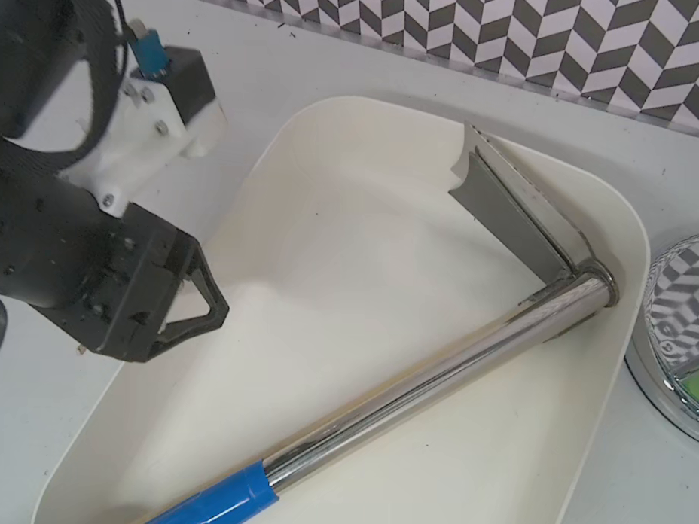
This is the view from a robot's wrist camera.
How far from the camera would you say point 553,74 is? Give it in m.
~0.484 meters.

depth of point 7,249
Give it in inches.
~7.6 inches.

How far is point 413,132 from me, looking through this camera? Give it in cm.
~40.6 centimeters.

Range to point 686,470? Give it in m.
~0.356 meters.

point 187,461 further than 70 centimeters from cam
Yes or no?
No.

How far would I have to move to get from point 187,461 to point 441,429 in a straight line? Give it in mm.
~178 millimeters.

